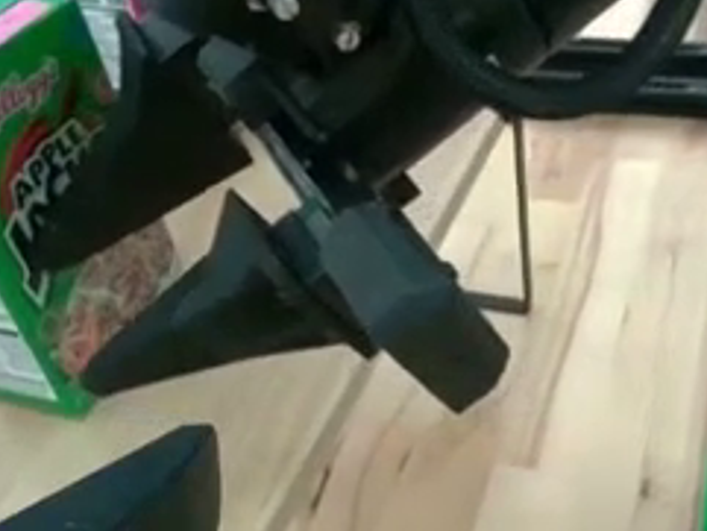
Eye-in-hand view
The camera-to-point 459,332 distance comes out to 21 centimetres.
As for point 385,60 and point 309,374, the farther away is point 309,374.
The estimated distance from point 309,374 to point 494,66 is 14 centimetres.
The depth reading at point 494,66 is 23 centimetres.
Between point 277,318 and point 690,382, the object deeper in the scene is point 690,382.
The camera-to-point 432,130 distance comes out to 26 centimetres.
